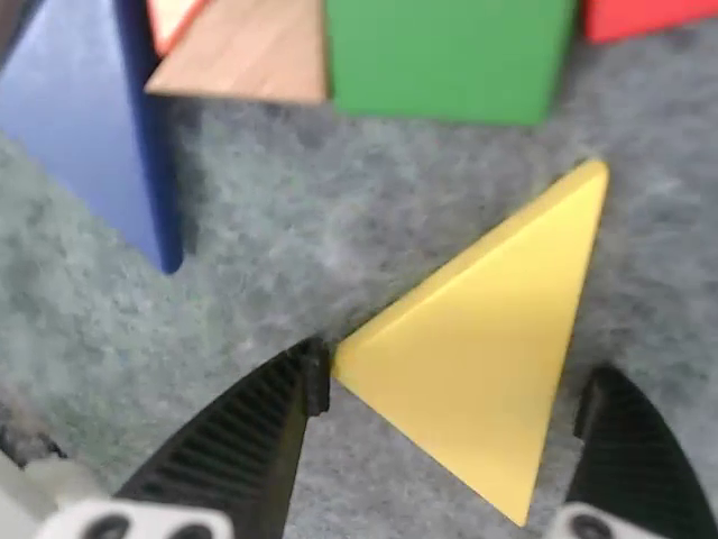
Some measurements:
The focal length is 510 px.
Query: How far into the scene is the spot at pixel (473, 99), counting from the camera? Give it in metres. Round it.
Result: Close to 0.08 metres.
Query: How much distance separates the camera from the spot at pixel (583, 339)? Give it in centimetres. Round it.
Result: Maybe 11 centimetres.
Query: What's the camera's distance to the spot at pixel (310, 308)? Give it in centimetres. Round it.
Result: The camera is 12 centimetres from the spot at pixel (310, 308).
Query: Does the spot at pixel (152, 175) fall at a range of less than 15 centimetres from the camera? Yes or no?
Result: Yes.
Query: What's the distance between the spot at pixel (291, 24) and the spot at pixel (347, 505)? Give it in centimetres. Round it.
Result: ~14 centimetres
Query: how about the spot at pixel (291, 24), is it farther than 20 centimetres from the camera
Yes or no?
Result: No.
